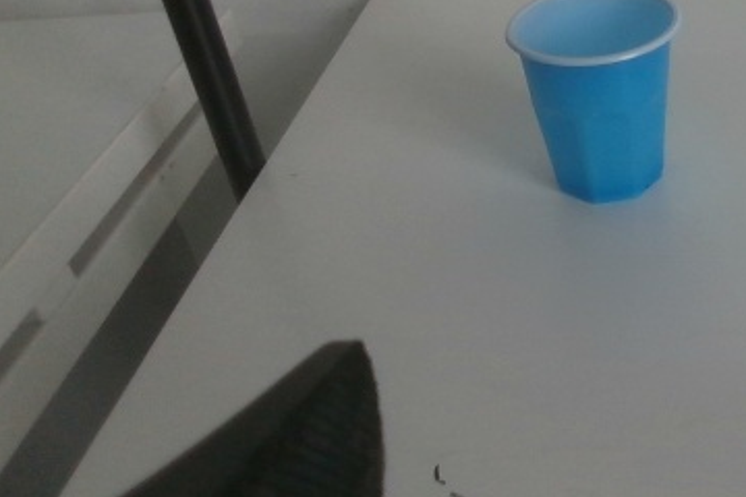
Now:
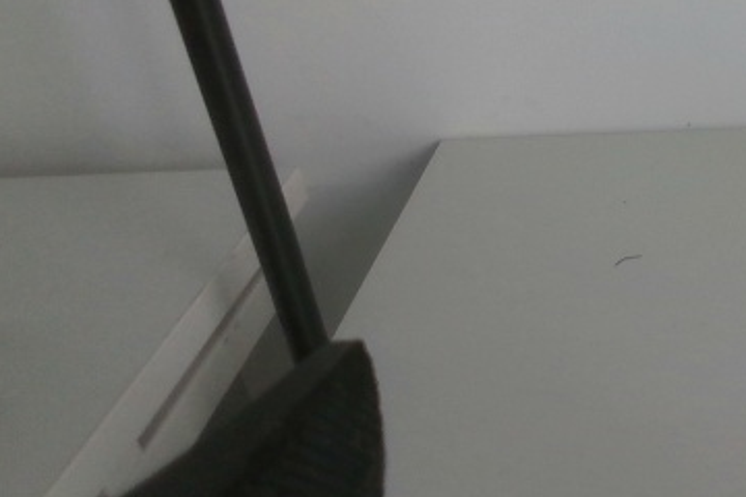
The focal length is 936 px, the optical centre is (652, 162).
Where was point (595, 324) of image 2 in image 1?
[541, 137]
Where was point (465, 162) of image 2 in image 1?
[406, 3]
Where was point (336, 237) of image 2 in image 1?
[276, 90]
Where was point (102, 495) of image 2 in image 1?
[35, 316]
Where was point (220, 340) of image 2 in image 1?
[154, 172]
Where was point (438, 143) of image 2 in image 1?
out of view
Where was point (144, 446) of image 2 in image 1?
[77, 272]
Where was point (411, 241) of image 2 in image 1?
[350, 72]
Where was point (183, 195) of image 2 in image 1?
[109, 38]
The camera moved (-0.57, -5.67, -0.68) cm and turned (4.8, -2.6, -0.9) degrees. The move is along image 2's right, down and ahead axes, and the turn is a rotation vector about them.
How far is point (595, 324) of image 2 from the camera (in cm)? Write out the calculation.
Match in image 1: (541, 137)
Lens distortion: small
Without the rotation = (541, 137) rotated by (-4.8, 2.6, 0.9) degrees = (584, 214)
Disparity in y = 214 − 324 = -110 px
Pixels from centre = 214 − 162 = 52 px
Depth = (focal length × move down − pixels from centre × move ahead) / disparity = (936 × (-5.67) − 52 × (-0.68)) / (-110) = (-5307.12 − (-35.36)) / (-110) = -5271.76 / (-110) = 47.9 cm
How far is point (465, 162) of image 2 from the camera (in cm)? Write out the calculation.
Match in image 1: (406, 3)
Lens distortion: small
Without the rotation = (406, 3) rotated by (-4.8, 2.6, 0.9) degrees = (455, 81)
Disparity in y = 81 − 162 = -81 px
Pixels from centre = 81 − 162 = -81 px
Depth = (focal length × move down − pixels from centre × move ahead) / disparity = (936 × (-5.67) − (-81) × (-0.68)) / (-81) = (-5307.12 − 55.08) / (-81) = -5362.2 / (-81) = 66.2 cm
